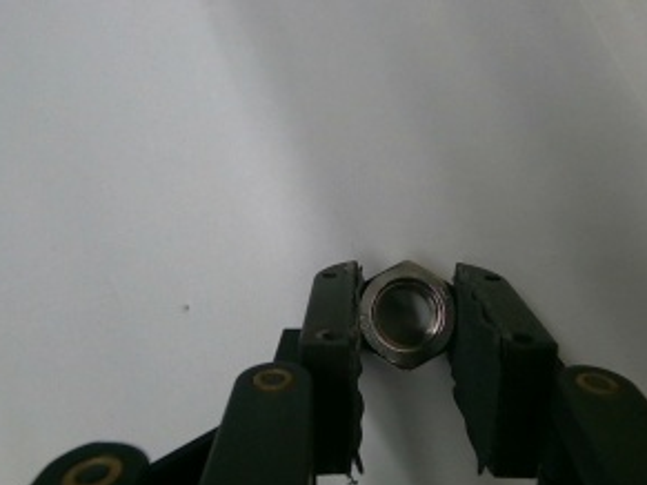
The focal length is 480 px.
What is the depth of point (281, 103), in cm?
12.4
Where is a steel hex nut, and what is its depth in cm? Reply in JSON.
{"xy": [405, 310], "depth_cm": 9.3}
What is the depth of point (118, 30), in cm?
13.3
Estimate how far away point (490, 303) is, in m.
0.081
